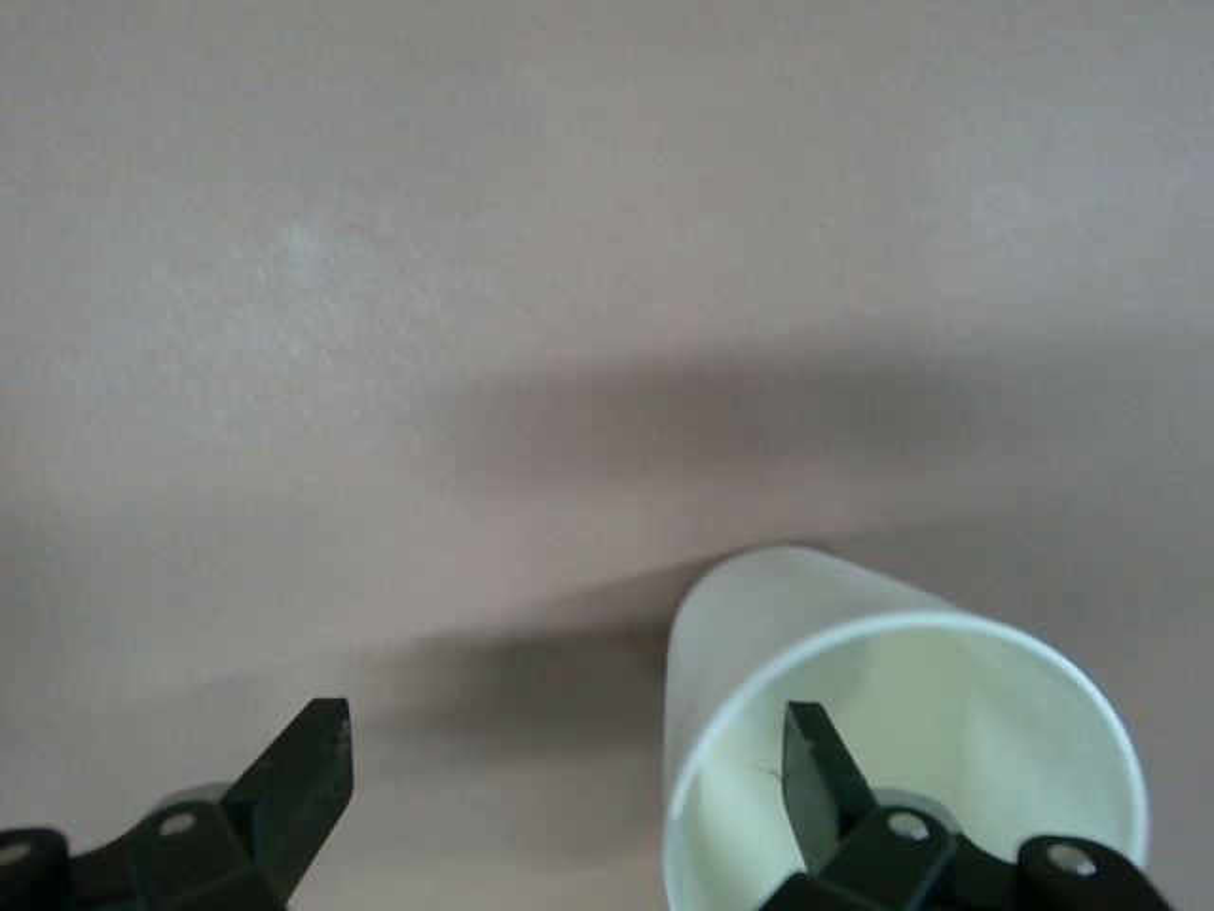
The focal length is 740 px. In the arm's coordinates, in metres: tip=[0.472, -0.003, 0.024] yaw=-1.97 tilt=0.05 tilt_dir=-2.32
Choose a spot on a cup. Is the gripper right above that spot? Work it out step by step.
Cup: at (955, 710)
Spot straight below the gripper: (569, 685)
Error right in the picture ~ 0.094 m
Error up in the picture ~ -0.002 m
Picture right, in the arm's axes = (cos(yaw), sin(yaw)) = (cos(-1.97), sin(-1.97)) = (-0.389, -0.921)
Picture up, in the arm's axes = (-sin(yaw), cos(yaw)) = (0.921, -0.389)
Move = error right * picture right + error up * picture up = 0.094 * (-0.389, -0.921) + (-0.002) * (0.921, -0.389) = (-0.038, -0.086) m
New position = tip + move = (0.472, -0.003) + (-0.038, -0.086) = (0.434, -0.089) m
Length of the move = sqrt((-0.038)**2 + (-0.086)**2) = 0.094 m
Lined up (within 0.02 m)? 0.094 >= 0.02, so no
